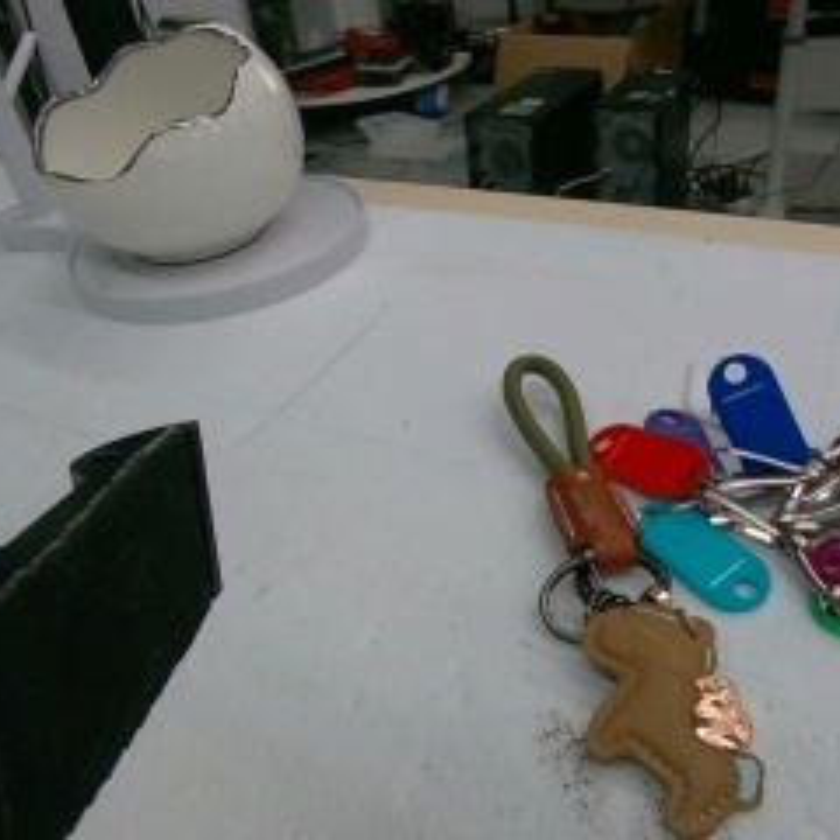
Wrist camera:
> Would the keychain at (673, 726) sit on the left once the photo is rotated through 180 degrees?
Yes.
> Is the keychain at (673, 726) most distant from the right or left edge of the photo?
Left.
